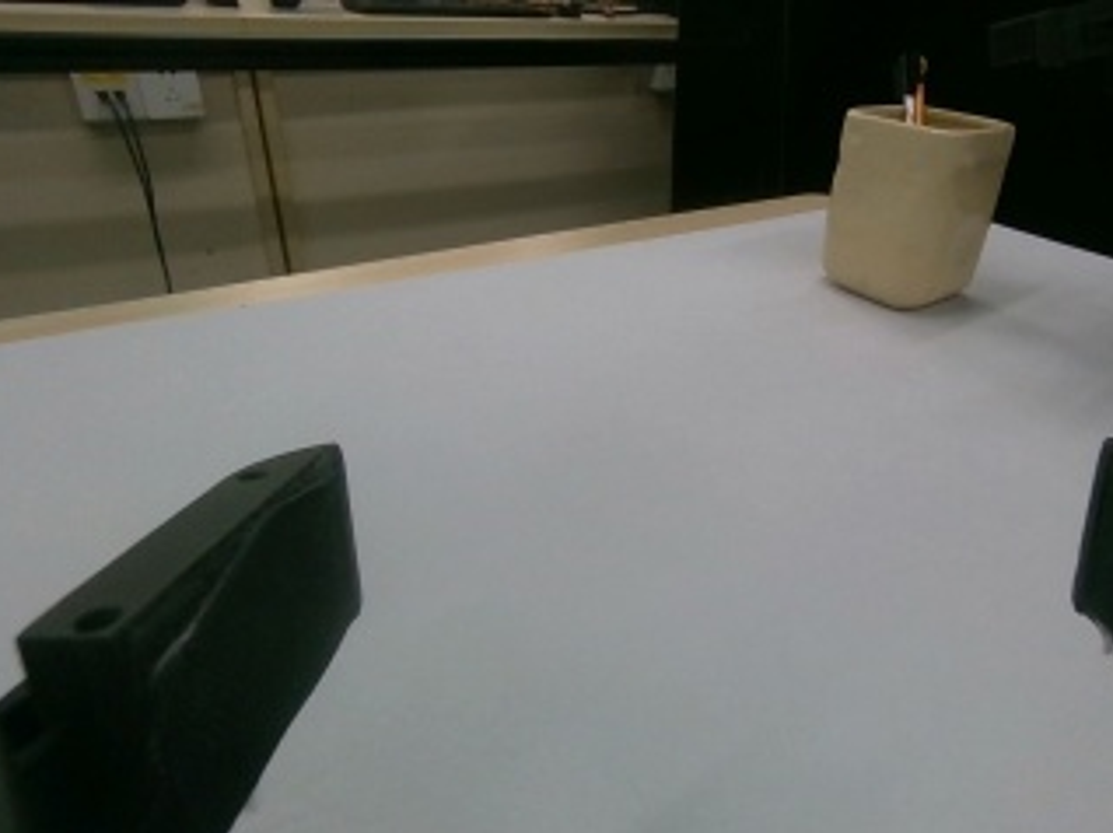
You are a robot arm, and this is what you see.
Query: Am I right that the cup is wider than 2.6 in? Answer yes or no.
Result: yes
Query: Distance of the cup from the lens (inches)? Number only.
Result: 17.5
